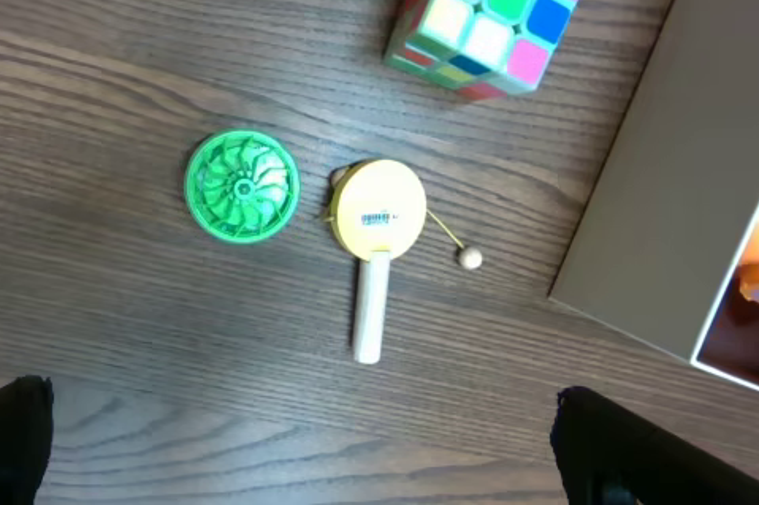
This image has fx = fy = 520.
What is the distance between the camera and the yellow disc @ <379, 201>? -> That's 24.9 cm.
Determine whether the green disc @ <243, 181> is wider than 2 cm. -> Yes.
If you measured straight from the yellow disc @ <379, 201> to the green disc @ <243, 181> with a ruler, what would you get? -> Roughly 6.6 cm in a straight line.
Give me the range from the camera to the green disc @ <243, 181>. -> Its depth is about 23.0 cm.
